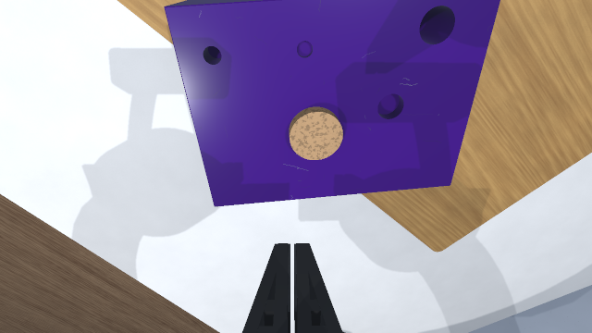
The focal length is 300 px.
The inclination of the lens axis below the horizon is 58 degrees.
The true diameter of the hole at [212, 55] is 9 mm.
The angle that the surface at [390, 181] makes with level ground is 0 degrees.
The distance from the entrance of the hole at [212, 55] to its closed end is 15 mm.
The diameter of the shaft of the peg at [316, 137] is 31 mm.
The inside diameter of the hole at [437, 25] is 18 mm.
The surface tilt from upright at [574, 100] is 90 degrees.
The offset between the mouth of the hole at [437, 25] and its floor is 31 mm.
